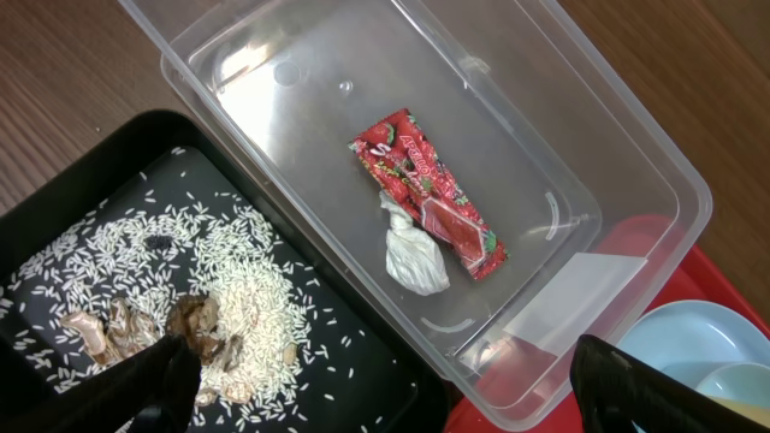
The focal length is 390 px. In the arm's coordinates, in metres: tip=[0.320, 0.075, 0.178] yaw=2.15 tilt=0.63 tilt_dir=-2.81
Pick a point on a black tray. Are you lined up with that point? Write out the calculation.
Black tray: at (404, 397)
Going straight down, the gripper lands at: (337, 303)
Gap right in the image ≈ 0.050 m
Gap up in the image ≈ -0.066 m
Image right, in the arm's axes = (cos(yaw), sin(yaw)) = (cos(2.15), sin(2.15)) = (-0.547, 0.837)
Image up, in the arm's axes = (-sin(yaw), cos(yaw)) = (-0.837, -0.547)
Move = gap right * image right + gap up * image up = 0.050 * (-0.547, 0.837) + (-0.066) * (-0.837, -0.547) = (0.028, 0.078) m
Target = tip + move = (0.320, 0.075) + (0.028, 0.078) = (0.348, 0.153) m
Distance to move = sqrt(0.028^2 + 0.078^2) = 0.083 m
Lined up (within 0.02 m)? 0.083 >= 0.02, so no
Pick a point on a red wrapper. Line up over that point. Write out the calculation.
Red wrapper: at (394, 149)
Going straight down, the gripper lands at: (337, 303)
Gap right in the image ≈ 0.036 m
Gap up in the image ≈ 0.109 m
Image right, in the arm's axes = (cos(yaw), sin(yaw)) = (cos(2.15), sin(2.15)) = (-0.547, 0.837)
Image up, in the arm's axes = (-sin(yaw), cos(yaw)) = (-0.837, -0.547)
Move = gap right * image right + gap up * image up = 0.036 * (-0.547, 0.837) + 0.109 * (-0.837, -0.547) = (-0.111, -0.029) m
Target = tip + move = (0.320, 0.075) + (-0.111, -0.029) = (0.209, 0.046) m
Distance to move = sqrt((-0.111)^2 + (-0.029)^2) = 0.115 m
Lined up to begin with (within 0.02 m)? 0.115 >= 0.02, so no
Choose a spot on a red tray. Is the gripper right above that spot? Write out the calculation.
Red tray: at (699, 282)
Going straight down, the gripper lands at: (337, 303)
Gap right in the image ≈ 0.304 m
Gap up in the image ≈ 0.017 m
Image right, in the arm's axes = (cos(yaw), sin(yaw)) = (cos(2.15), sin(2.15)) = (-0.547, 0.837)
Image up, in the arm's axes = (-sin(yaw), cos(yaw)) = (-0.837, -0.547)
Move = gap right * image right + gap up * image up = 0.304 * (-0.547, 0.837) + 0.017 * (-0.837, -0.547) = (-0.181, 0.245) m
Target = tip + move = (0.320, 0.075) + (-0.181, 0.245) = (0.139, 0.320) m
Distance to move = sqrt((-0.181)^2 + 0.245^2) = 0.305 m
Lined up (within 0.02 m)? 0.305 >= 0.02, so no
